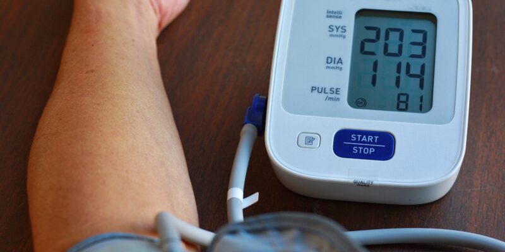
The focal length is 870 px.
Could you estimate how far the blue hose connector is from the camera in centimetres? A rough figure will do. Answer: 46
Could you estimate how far the blue oval button at pixel (x=363, y=145) is from the camera in centimetres? A rough figure will do. Answer: 45
Could you estimate how far the green display screen is from the camera in centimetres? A rough figure will do. Answer: 47
Could you estimate how far the gray rubber tube at pixel (x=240, y=171) is from the camera in centimetres? A rough figure will do. Answer: 44
Could you estimate how far the spot at pixel (x=241, y=17) is from the camera in centimetres? A rough figure will do. Answer: 53
Could you estimate how far the spot at pixel (x=356, y=201) is from the camera in centimetres? A rough figure will do. Answer: 45
